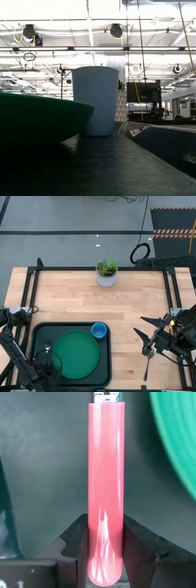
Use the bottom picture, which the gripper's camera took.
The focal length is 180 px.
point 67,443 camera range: 14.3 cm
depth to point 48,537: 15.8 cm
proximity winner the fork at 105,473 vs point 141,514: the fork at 105,473
